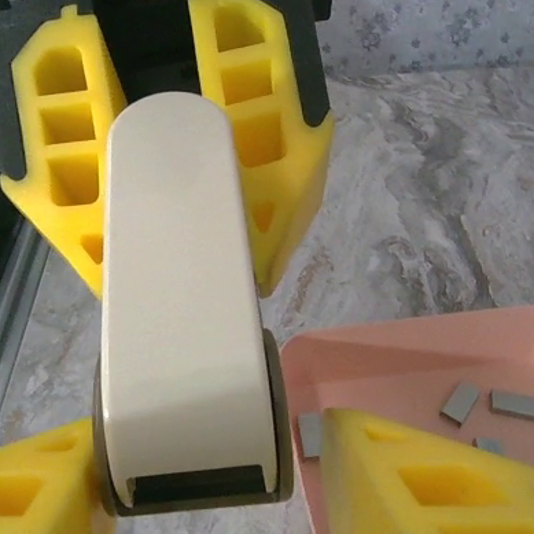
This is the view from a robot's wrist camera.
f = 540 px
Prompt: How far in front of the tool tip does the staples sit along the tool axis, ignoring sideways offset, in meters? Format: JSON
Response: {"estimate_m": 0.159}

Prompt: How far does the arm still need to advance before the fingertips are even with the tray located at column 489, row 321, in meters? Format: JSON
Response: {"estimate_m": 0.186}

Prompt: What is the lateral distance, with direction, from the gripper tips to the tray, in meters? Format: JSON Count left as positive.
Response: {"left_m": -0.157}

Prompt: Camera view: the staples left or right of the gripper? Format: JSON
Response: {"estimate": "right"}

